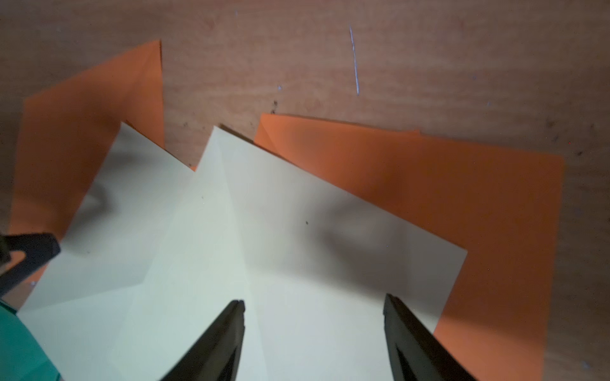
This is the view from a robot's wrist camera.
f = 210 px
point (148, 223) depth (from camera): 176 millimeters
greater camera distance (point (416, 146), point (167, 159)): Point (167, 159)
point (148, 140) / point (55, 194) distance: 116 millimeters
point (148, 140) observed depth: 189 millimeters
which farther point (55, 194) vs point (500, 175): Point (55, 194)
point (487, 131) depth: 127 millimeters
